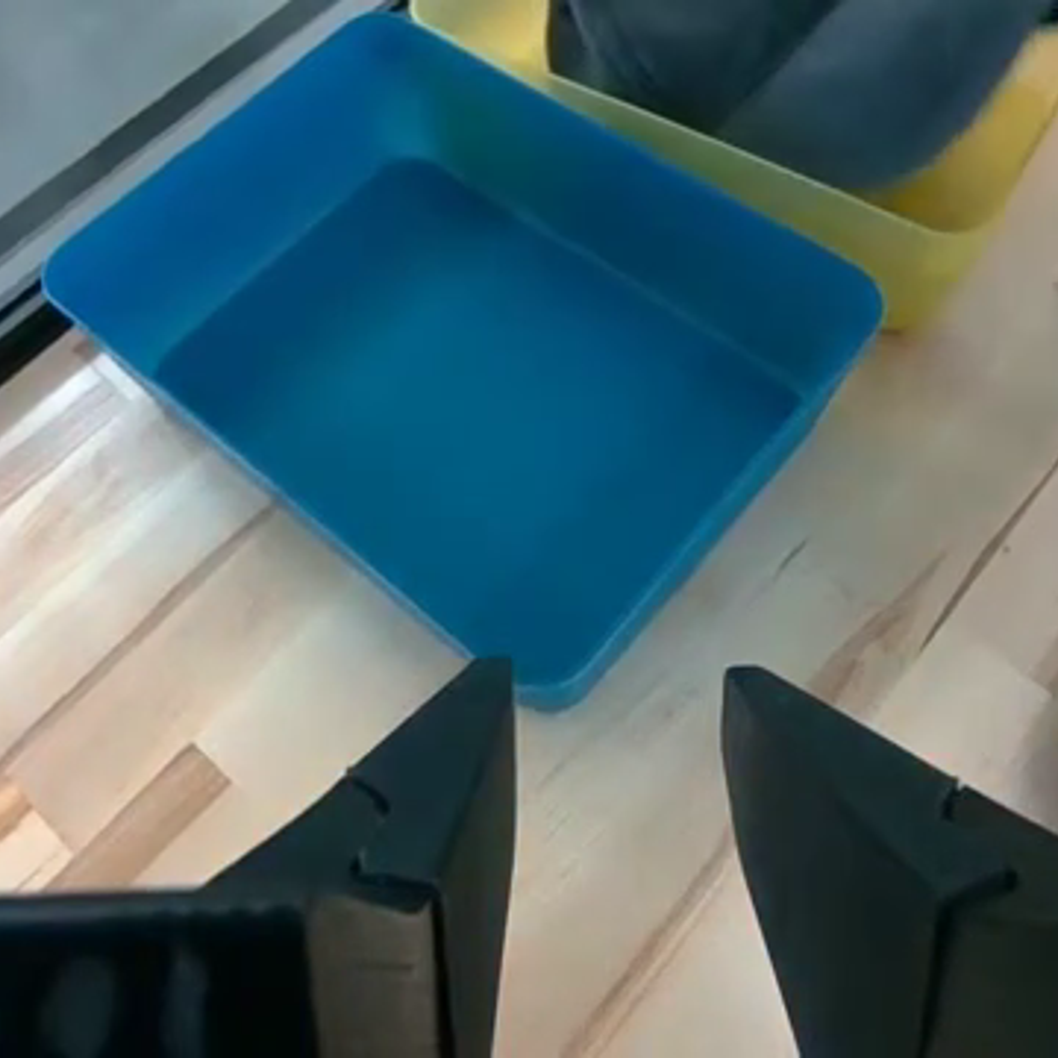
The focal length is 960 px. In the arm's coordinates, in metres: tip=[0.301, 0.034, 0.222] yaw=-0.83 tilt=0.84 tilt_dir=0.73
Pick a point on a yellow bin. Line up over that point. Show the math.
Yellow bin: at (903, 248)
Spot straight below the gripper: (571, 924)
Gap right in the picture ≈ 0.124 m
Gap up in the picture ≈ 0.221 m
Picture right, in the arm's axes = (cos(yaw), sin(yaw)) = (cos(-0.83), sin(-0.83)) = (0.675, -0.738)
Picture up, in the arm's axes = (-sin(yaw), cos(yaw)) = (0.738, 0.675)
Move = gap right * picture right + gap up * picture up = 0.124 * (0.675, -0.738) + 0.221 * (0.738, 0.675) = (0.247, 0.058) m
Goal = tip + move = (0.301, 0.034) + (0.247, 0.058) = (0.548, 0.092) m
Distance to move = sqrt(0.247^2 + 0.058^2) = 0.254 m
Already lined up (within 0.02 m)? 0.254 >= 0.02, so no
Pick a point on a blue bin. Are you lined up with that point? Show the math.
Blue bin: at (480, 386)
Spot straight below the gripper: (571, 924)
Gap right in the picture ≈ -0.035 m
Gap up in the picture ≈ 0.211 m
Picture right, in the arm's axes = (cos(yaw), sin(yaw)) = (cos(-0.83), sin(-0.83)) = (0.675, -0.738)
Picture up, in the arm's axes = (-sin(yaw), cos(yaw)) = (0.738, 0.675)
Move = gap right * picture right + gap up * picture up = -0.035 * (0.675, -0.738) + 0.211 * (0.738, 0.675) = (0.132, 0.168) m
Goal = tip + move = (0.301, 0.034) + (0.132, 0.168) = (0.433, 0.202) m
Distance to move = sqrt(0.132^2 + 0.168^2) = 0.214 m
Lined up (within 0.02 m)? 0.214 >= 0.02, so no
